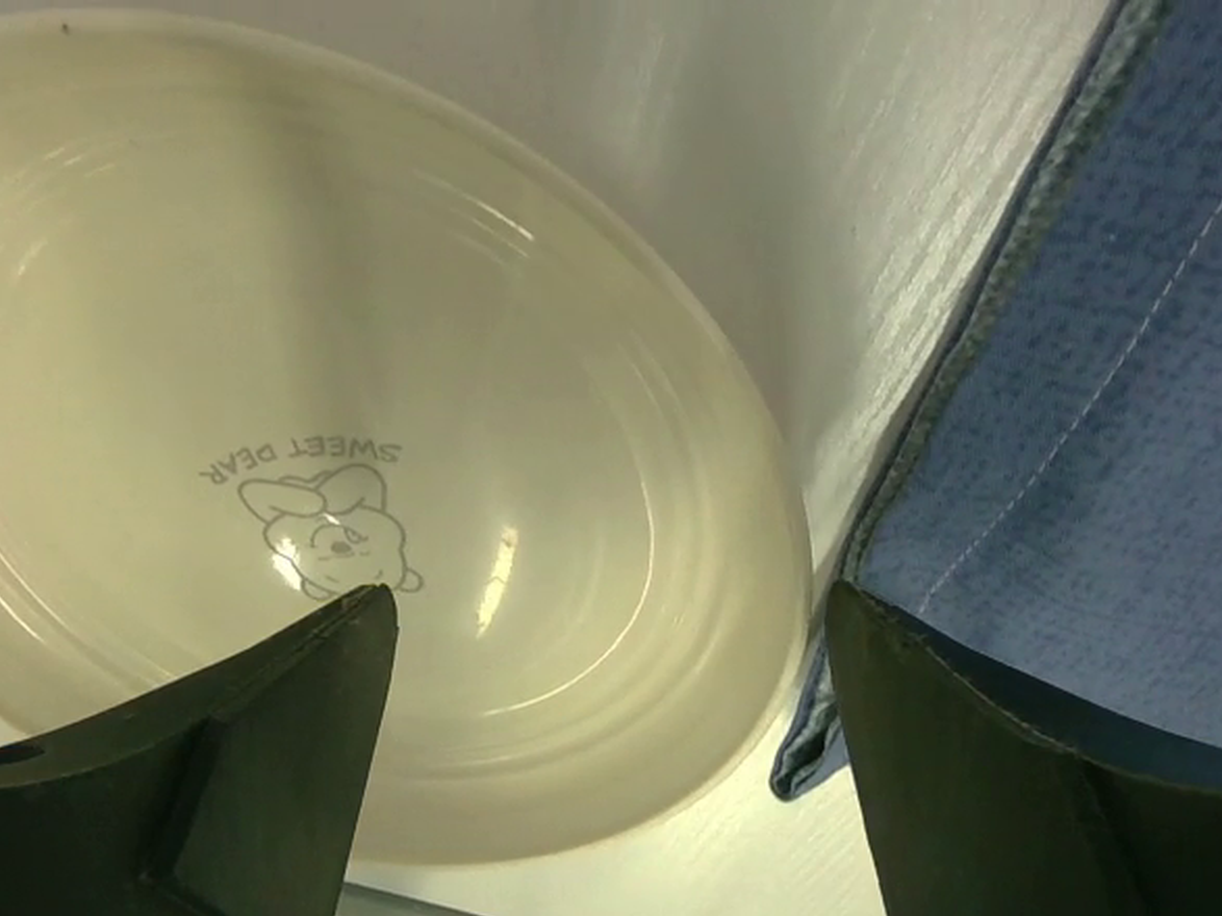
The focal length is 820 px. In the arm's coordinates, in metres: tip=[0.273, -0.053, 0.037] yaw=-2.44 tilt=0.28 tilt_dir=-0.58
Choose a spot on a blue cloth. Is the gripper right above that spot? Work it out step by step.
Blue cloth: pixel (1060, 515)
Spot straight below the gripper: (618, 522)
Gap right in the image ≈ 0.083 m
Gap up in the image ≈ 0.013 m
Image right, in the arm's axes = (cos(yaw), sin(yaw)) = (cos(-2.44), sin(-2.44)) = (-0.764, -0.645)
Image up, in the arm's axes = (-sin(yaw), cos(yaw)) = (0.645, -0.764)
Move = gap right × image right + gap up × image up = 0.083 × (-0.764, -0.645) + 0.013 × (0.645, -0.764) = (-0.055, -0.063) m
Goal = tip + move = (0.273, -0.053) + (-0.055, -0.063) = (0.218, -0.116) m
Distance to move = √((-0.055)² + (-0.063)²) = 0.084 m
Lined up (within 0.02 m)? 0.084 ≥ 0.02, so no
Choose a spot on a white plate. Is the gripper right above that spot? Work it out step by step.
White plate: pixel (279, 338)
Spot straight below the gripper: (618, 522)
Gap right in the image ≈ -0.064 m
Gap up in the image ≈ 0.040 m
Image right, in the arm's axes = (cos(yaw), sin(yaw)) = (cos(-2.44), sin(-2.44)) = (-0.764, -0.645)
Image up, in the arm's axes = (-sin(yaw), cos(yaw)) = (0.645, -0.764)
Move = gap right × image right + gap up × image up = -0.064 × (-0.764, -0.645) + 0.040 × (0.645, -0.764) = (0.075, 0.011) m
Goal = tip + move = (0.273, -0.053) + (0.075, 0.011) = (0.348, -0.042) m
Distance to move = √(0.075² + 0.011²) = 0.076 m
Lined up (within 0.02 m)? 0.076 ≥ 0.02, so no
